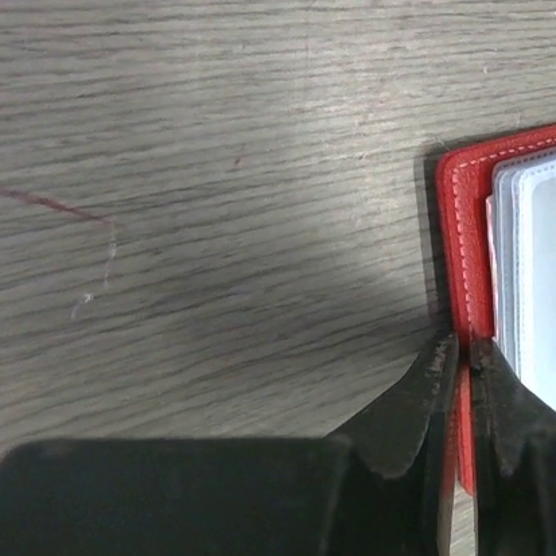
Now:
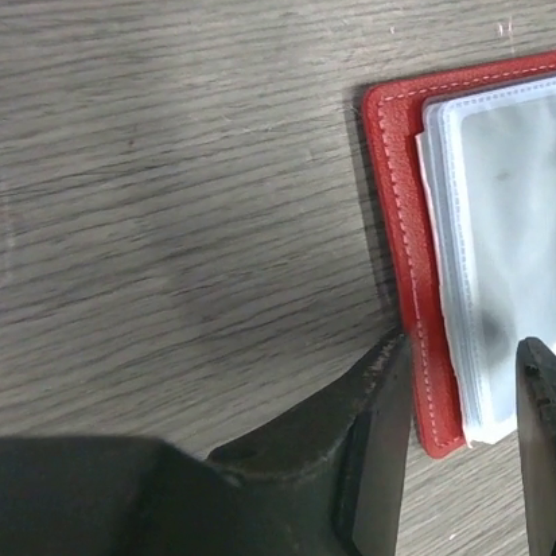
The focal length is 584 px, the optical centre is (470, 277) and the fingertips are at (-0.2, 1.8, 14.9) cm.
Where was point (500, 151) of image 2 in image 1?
out of view
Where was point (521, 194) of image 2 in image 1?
out of view
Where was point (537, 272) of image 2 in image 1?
out of view
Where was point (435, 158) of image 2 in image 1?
[504, 222]
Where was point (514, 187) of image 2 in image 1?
out of view
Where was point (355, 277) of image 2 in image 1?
[418, 305]
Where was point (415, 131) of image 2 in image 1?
[485, 194]
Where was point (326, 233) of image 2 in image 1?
[399, 260]
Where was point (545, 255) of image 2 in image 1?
out of view
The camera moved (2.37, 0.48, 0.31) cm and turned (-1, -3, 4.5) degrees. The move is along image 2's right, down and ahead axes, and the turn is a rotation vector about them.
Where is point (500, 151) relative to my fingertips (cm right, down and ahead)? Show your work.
In image 1: out of view, so can't triangulate
Depth by eye ≈ 13.8 cm
Right of the camera = (x - centre x) * depth / focal length = (500 - 470) * 13.8 / 584 = 0.7 cm
Down from the camera = (y - centre y) * depth / focal length = (151 - 277) * 13.8 / 584 = -3.0 cm
Offset = (right, down, depth) - fingertips = (0.7, -3.0, 13.8) - (-0.2, 1.8, 14.9) = (0.9, -4.8, -1.1) cm
Would the fingertips close on that exact spot? no
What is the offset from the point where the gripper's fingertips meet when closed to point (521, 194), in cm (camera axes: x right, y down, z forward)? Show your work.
In image 1: out of view, so can't triangulate
Depth by eye ≈ 14.4 cm
Right of the camera = (x - centre x) * depth / focal length = (521 - 470) * 14.4 / 584 = 1.3 cm
Down from the camera = (y - centre y) * depth / focal length = (194 - 277) * 14.4 / 584 = -2.0 cm
Offset = (right, down, depth) - fingertips = (1.3, -2.0, 14.4) - (-0.2, 1.8, 14.9) = (1.5, -3.8, -0.5) cm
Would the fingertips close on that exact spot? no
